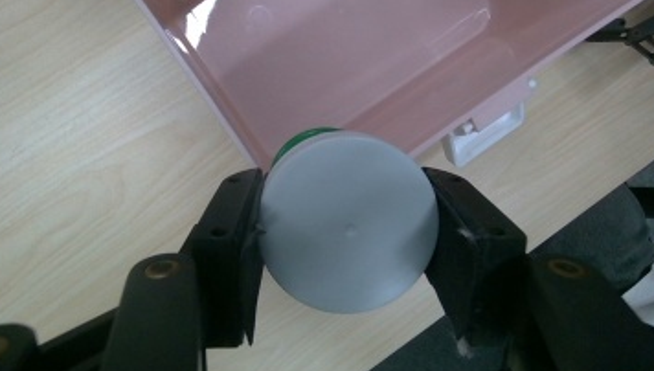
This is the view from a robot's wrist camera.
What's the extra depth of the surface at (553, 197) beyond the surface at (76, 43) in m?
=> 0.113 m
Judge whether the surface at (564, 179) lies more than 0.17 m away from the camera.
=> yes
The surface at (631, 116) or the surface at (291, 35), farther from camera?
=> the surface at (631, 116)
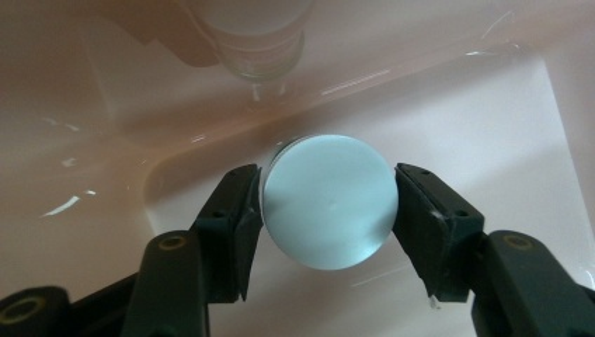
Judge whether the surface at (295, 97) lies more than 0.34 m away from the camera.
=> no
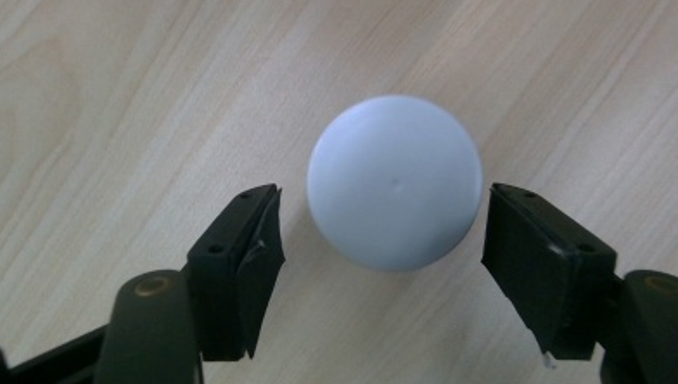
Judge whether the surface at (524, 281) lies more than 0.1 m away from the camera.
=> no
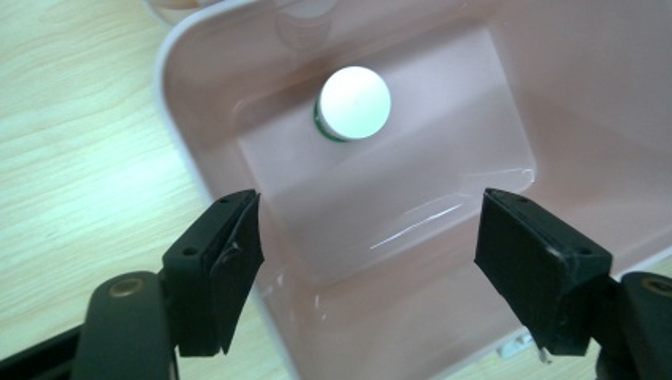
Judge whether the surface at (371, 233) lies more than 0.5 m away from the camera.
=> no
